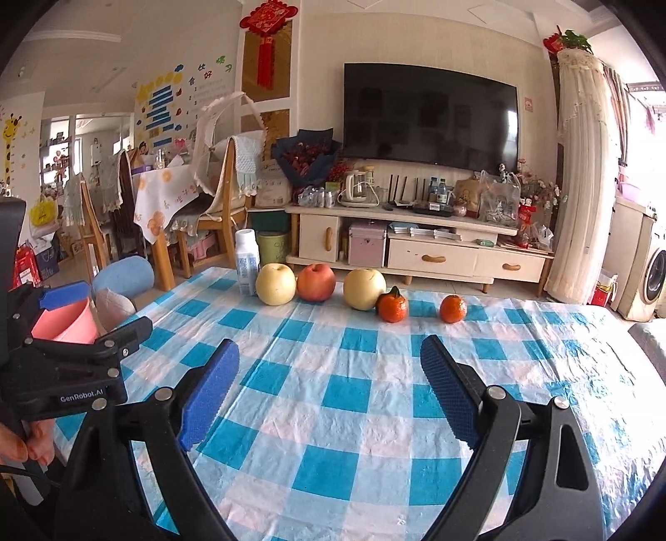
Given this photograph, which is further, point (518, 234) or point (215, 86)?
point (215, 86)

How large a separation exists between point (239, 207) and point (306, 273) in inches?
54.17

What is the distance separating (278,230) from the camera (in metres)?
1.68

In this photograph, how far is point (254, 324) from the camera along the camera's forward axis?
0.43 meters

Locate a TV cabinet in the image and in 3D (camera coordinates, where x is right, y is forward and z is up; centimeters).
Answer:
(416,246), at (50.8, 141.1, 14.7)

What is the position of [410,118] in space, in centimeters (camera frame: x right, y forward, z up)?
(52.4, 136.6, 98.1)

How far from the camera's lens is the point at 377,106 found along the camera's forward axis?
137.8 centimetres

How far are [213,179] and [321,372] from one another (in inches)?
59.07

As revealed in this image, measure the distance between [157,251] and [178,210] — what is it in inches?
12.81

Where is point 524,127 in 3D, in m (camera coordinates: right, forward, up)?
(1.368, 1.175, 1.007)

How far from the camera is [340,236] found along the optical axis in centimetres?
156.7

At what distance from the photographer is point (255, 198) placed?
168.2 centimetres

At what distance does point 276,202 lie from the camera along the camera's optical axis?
164.2 cm

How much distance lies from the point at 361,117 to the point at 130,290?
157.9 cm

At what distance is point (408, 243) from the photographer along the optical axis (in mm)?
1416

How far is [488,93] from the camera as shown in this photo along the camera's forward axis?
3.738 feet

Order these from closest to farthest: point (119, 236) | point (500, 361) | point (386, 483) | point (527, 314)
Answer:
point (386, 483)
point (500, 361)
point (527, 314)
point (119, 236)

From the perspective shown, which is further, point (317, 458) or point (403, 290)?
point (403, 290)
